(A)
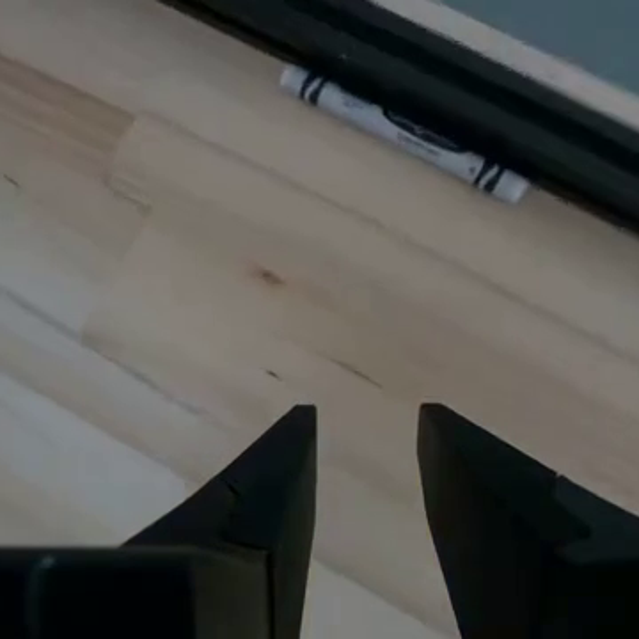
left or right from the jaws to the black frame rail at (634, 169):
Right.
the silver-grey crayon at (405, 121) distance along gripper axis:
9.4 cm.
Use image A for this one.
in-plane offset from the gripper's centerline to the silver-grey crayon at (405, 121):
1.6 cm right / 5.1 cm up.
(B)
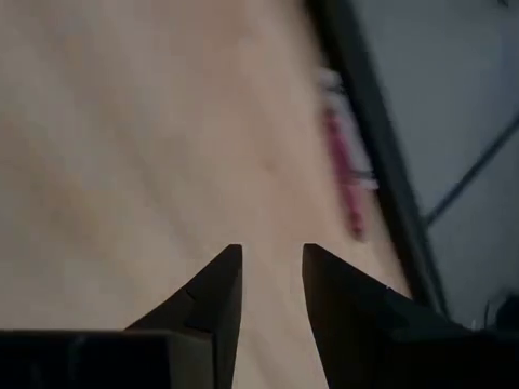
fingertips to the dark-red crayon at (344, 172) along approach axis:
12.2 cm.
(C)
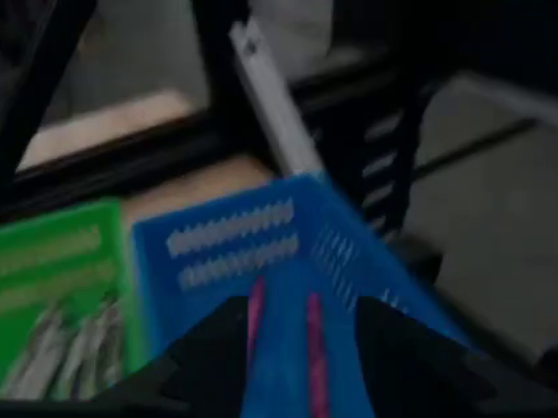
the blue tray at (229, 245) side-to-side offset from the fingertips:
3.5 cm left.
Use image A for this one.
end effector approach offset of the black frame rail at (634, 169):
7.2 cm.
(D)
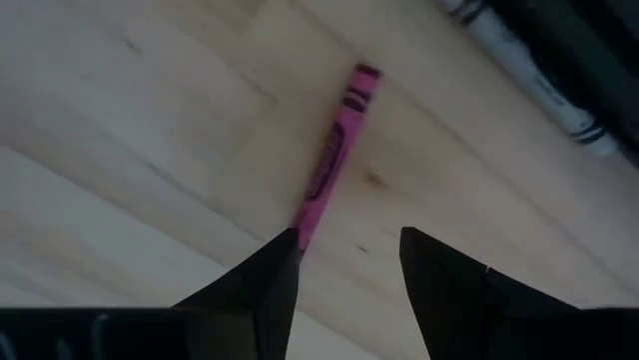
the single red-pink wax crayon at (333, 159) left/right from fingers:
0.7 cm left.
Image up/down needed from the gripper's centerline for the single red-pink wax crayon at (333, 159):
Up.
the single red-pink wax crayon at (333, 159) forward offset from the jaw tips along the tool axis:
2.0 cm.
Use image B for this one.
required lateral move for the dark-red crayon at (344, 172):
Right.
